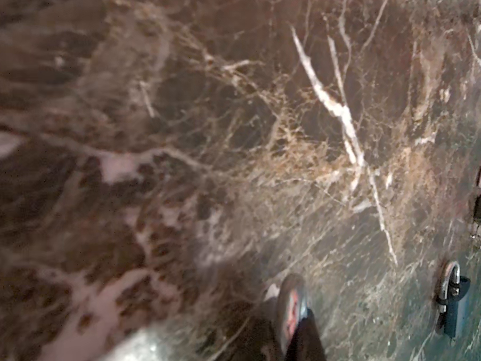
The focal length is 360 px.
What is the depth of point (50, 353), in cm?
7.3
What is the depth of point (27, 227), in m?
0.067
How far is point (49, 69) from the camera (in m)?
0.067
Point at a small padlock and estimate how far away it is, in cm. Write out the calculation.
Position in the image: (453, 289)
Endpoints: (447, 336), (456, 262)
Apparent size = sqrt((456 - 447)^2 + (336 - 262)^2) = 75 px
Actual size ≈ 7.3 cm
Distance from the camera = focal length * actual size / apparent size = 360 * 7.3 / 75 = 35.0 cm
